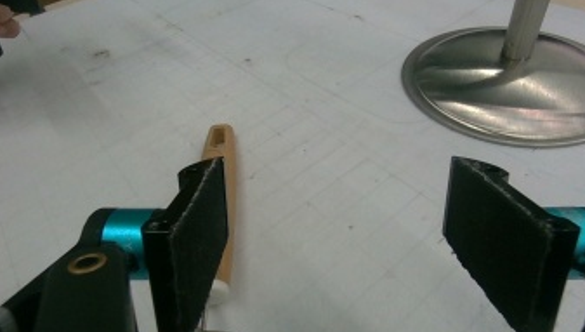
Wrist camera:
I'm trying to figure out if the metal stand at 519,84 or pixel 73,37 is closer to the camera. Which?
The metal stand at 519,84.
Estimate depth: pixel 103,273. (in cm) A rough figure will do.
Around 6 cm.
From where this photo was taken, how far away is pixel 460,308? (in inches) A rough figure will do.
Around 6 in.
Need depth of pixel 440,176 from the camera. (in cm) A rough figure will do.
Around 21 cm.
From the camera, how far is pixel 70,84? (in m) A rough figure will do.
Around 0.34 m.
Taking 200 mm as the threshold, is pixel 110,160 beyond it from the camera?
Yes.
